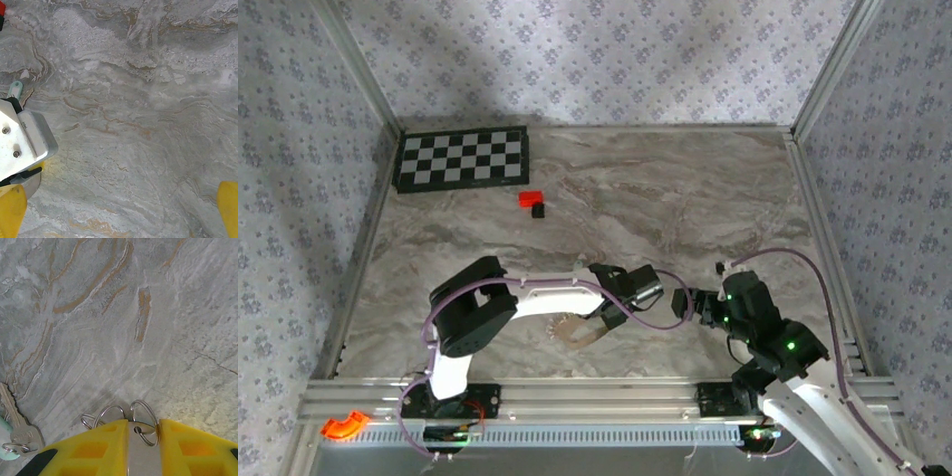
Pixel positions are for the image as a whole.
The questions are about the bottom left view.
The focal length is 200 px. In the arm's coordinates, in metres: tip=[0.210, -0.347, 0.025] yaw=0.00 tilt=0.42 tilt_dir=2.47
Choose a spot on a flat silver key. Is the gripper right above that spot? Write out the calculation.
Flat silver key: pixel (142, 453)
Where the gripper would land: (147, 423)
Error right in the image ≈ -0.003 m
Error up in the image ≈ -0.020 m
Image right, in the arm's axes = (cos(yaw), sin(yaw)) = (cos(0.00), sin(0.00)) = (1.000, 0.000)
Image up, in the arm's axes = (-sin(yaw), cos(yaw)) = (0.000, 1.000)
Move = error right × image right + error up × image up = -0.003 × (1.000, 0.000) + (-0.020) × (0.000, 1.000) = (-0.003, -0.020) m
Target = tip + move = (0.210, -0.347) + (-0.003, -0.020) = (0.207, -0.367) m
Distance to move = √((-0.003)² + (-0.020)²) = 0.02022 m
Lined up (within 0.02 m)? 0.02022 ≥ 0.02, so no
